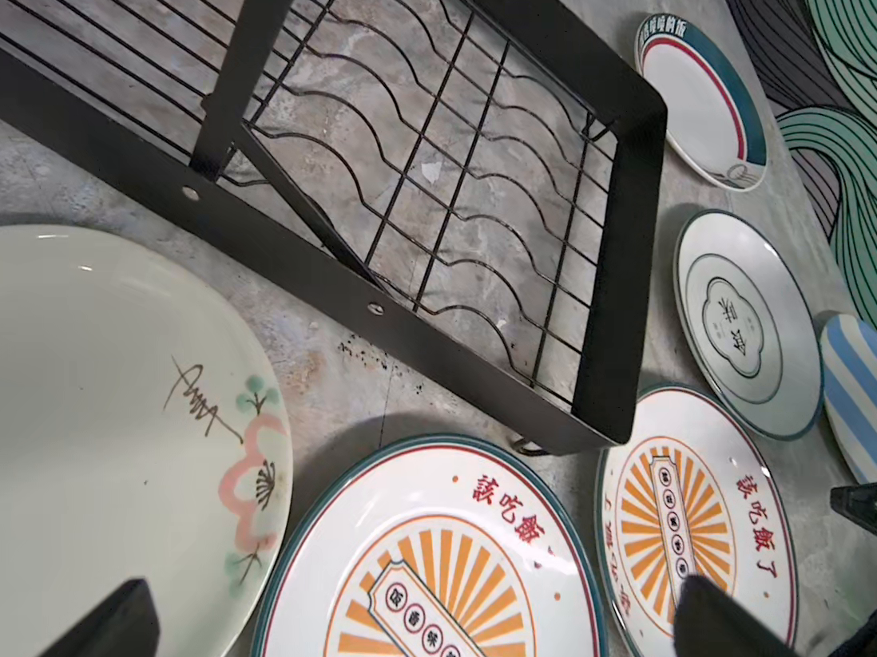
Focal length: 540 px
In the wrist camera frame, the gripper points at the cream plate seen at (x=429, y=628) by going down.
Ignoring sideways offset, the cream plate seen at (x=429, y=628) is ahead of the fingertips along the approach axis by 0.12 metres.
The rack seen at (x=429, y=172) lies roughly 0.31 metres from the fingertips.
